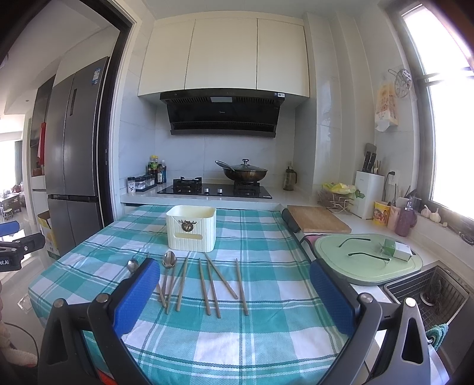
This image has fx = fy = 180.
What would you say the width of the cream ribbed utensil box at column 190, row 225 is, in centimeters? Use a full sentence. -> Side to side, the width of the cream ribbed utensil box at column 190, row 225 is about 16.4 centimeters.
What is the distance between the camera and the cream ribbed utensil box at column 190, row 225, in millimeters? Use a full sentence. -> In this image, the depth of the cream ribbed utensil box at column 190, row 225 is roughly 566 millimeters.
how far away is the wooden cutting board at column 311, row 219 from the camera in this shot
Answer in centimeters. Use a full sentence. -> In this image, the depth of the wooden cutting board at column 311, row 219 is roughly 71.3 centimeters.
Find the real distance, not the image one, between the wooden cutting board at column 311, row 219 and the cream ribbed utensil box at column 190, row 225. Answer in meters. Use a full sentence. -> A straight line from the wooden cutting board at column 311, row 219 to the cream ribbed utensil box at column 190, row 225 would be 0.488 meters long.
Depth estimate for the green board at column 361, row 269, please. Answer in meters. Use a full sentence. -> From where the picture was taken, the green board at column 361, row 269 is about 0.359 meters away.
